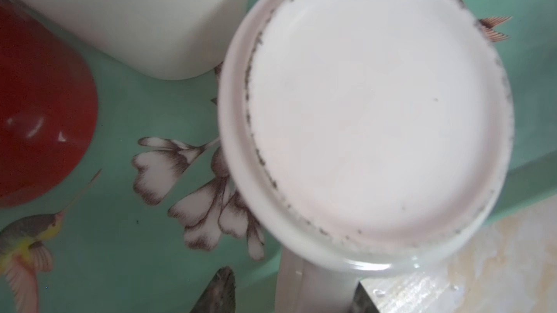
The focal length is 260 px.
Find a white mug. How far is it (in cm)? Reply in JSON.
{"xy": [319, 57], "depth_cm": 6.5}
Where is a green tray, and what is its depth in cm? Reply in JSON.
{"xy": [120, 290], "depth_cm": 12.6}
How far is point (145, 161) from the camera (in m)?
0.136
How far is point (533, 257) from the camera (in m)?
0.152
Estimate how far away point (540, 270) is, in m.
0.151
